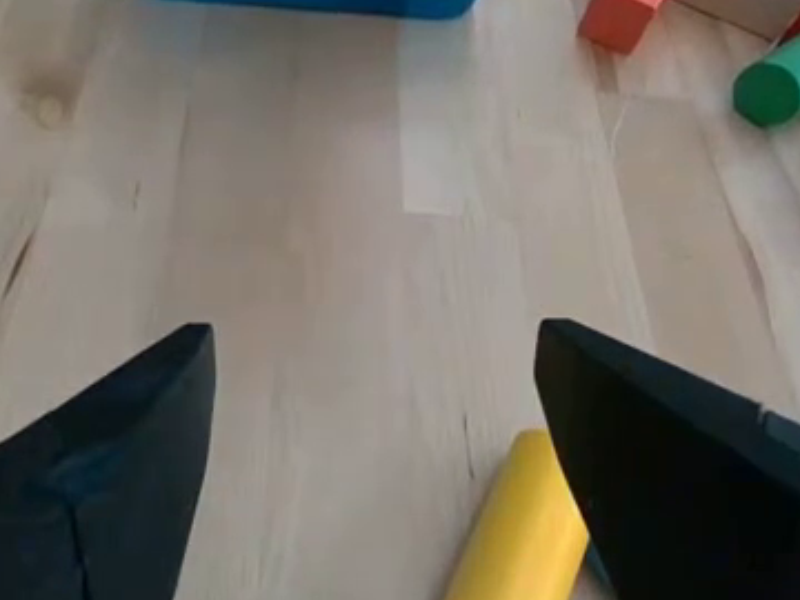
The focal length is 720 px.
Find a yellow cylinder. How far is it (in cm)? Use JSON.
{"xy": [521, 534], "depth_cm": 19.8}
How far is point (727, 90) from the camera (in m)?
0.348
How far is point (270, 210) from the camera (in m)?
0.288
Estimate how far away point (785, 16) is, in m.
0.359
